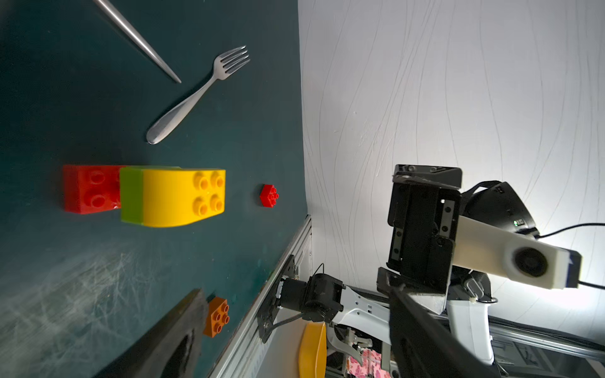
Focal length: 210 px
To aim the TCP right at the fork handle at [167, 123], is that up or down in the image?
Answer: Up.
The fork handle at [167, 123] is on the left or the right of the end effector?
Answer: Left.
